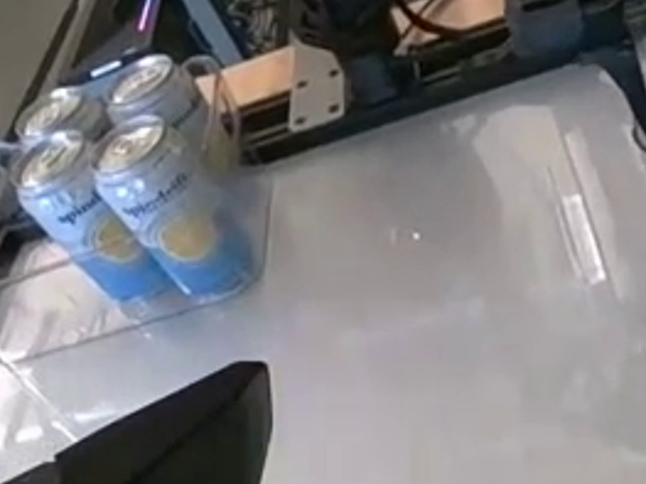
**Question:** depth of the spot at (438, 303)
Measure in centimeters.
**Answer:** 50.5 centimeters

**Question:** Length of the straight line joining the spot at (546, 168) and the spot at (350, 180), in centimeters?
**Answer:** 15.9 centimeters

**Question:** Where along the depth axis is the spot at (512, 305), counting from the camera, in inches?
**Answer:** 18.8 inches

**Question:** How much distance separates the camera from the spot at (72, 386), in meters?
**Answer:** 0.602 meters

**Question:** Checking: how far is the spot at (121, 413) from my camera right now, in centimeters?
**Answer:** 56.1 centimeters

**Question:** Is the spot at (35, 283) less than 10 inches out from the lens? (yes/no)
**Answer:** No

